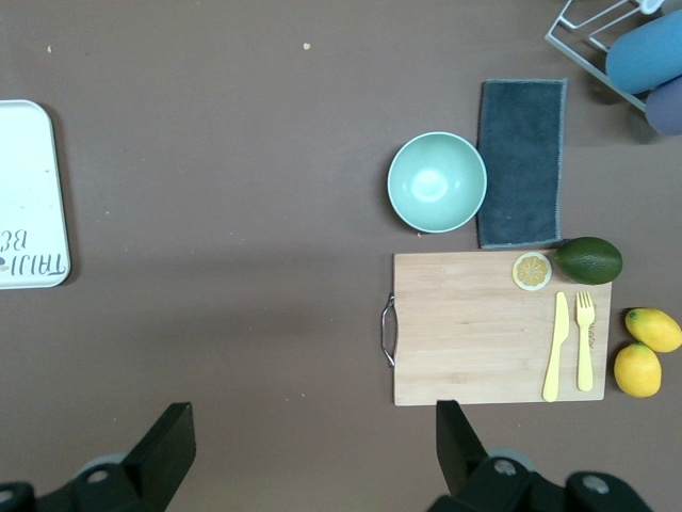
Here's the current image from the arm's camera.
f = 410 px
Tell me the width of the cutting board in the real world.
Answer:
32.5 centimeters
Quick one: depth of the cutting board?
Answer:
62.2 centimeters
